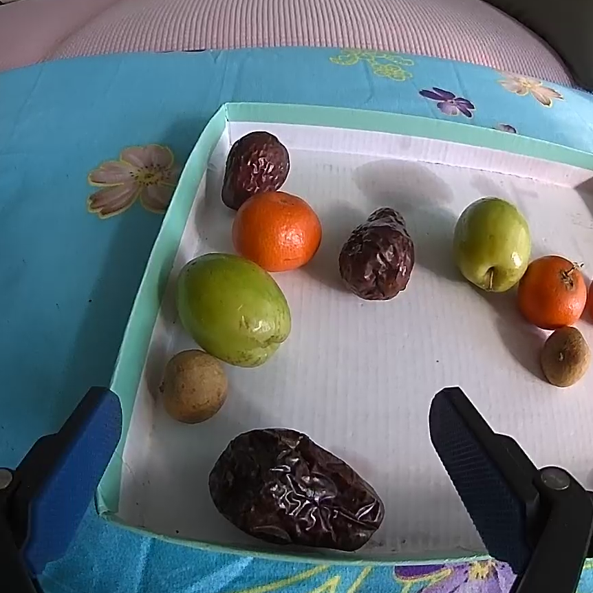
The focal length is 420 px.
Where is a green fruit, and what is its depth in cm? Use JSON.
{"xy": [234, 308], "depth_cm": 14.6}
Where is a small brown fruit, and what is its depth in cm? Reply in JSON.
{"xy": [567, 355], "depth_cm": 14.7}
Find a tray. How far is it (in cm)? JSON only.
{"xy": [356, 373], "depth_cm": 16.4}
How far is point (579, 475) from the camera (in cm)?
13.0
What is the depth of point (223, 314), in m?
0.15
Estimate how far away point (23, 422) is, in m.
0.15
